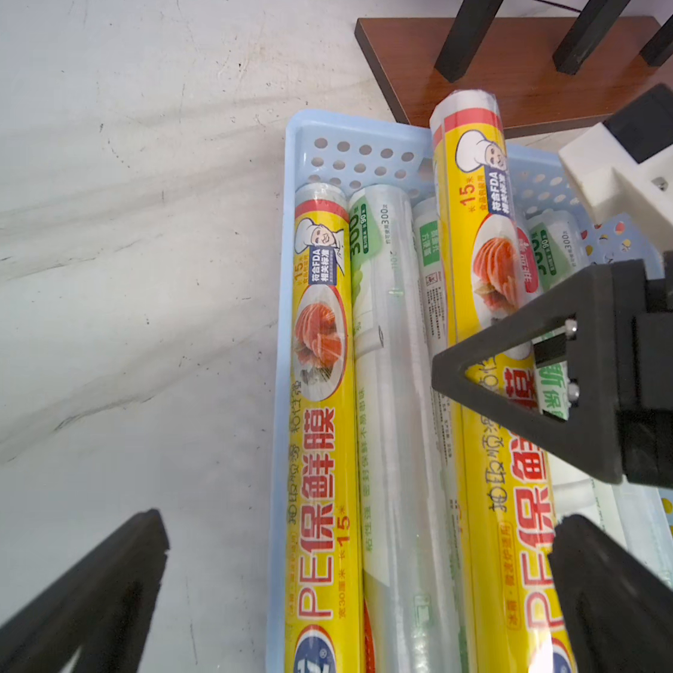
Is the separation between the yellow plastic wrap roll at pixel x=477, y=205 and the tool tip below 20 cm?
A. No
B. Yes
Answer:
B
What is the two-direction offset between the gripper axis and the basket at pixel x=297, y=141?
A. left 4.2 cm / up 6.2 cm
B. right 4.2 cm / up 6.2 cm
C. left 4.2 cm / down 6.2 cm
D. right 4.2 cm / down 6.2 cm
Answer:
A
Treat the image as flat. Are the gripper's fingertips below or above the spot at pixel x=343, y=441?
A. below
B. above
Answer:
A
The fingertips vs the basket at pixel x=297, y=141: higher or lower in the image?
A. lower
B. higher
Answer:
A
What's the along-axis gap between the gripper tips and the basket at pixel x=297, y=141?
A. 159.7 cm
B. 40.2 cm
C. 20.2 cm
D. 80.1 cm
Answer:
C
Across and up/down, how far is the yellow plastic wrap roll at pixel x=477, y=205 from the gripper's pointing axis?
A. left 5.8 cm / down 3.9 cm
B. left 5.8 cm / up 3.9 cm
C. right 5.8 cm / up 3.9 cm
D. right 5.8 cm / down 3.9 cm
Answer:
C
